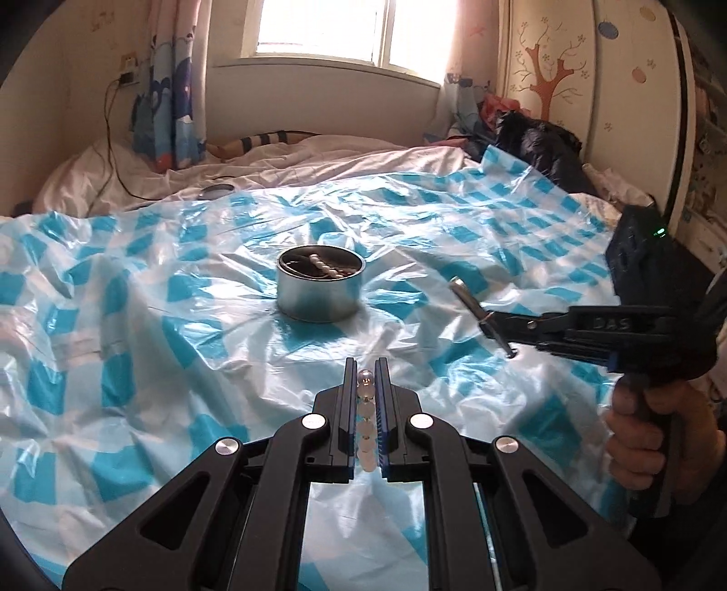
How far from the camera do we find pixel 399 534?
0.12 metres

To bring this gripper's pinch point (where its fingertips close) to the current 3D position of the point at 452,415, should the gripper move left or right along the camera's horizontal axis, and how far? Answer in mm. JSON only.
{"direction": "right", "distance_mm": 74}

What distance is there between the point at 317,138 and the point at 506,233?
2.677 feet

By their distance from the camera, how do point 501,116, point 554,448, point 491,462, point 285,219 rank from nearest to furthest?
point 491,462, point 554,448, point 285,219, point 501,116

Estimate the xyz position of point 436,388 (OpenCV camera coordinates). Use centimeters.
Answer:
(6.5, 8.0, 22.7)

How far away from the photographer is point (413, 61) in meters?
1.09

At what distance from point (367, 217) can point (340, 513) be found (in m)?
0.47

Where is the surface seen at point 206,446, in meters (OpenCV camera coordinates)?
(-0.098, 0.095, 0.140)

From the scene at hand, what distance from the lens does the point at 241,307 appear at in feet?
0.91

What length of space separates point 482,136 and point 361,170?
0.83 meters

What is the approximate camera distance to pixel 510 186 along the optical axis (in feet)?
2.62

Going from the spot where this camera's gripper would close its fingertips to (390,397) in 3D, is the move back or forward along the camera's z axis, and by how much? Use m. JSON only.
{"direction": "back", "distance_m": 0.038}

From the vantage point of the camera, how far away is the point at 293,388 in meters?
0.20

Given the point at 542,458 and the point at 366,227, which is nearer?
the point at 542,458

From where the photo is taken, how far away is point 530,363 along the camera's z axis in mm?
225

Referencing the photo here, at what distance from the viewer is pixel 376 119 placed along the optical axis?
3.701 ft

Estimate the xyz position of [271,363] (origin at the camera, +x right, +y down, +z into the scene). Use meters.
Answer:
(-0.073, 0.054, 0.215)

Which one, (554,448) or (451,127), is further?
(451,127)

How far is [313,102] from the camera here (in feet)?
3.15

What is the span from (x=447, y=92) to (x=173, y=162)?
1279 mm

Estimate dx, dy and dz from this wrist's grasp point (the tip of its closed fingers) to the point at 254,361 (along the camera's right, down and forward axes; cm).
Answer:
(-8.5, 1.7, 7.8)

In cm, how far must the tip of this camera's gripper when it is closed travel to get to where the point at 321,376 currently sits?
9.9

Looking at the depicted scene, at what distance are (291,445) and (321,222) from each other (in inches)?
17.54

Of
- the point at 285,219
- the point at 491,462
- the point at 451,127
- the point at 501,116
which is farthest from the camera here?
the point at 451,127

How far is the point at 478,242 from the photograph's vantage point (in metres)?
0.45

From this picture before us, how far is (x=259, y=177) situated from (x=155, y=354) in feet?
2.13

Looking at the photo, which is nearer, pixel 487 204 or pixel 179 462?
pixel 179 462
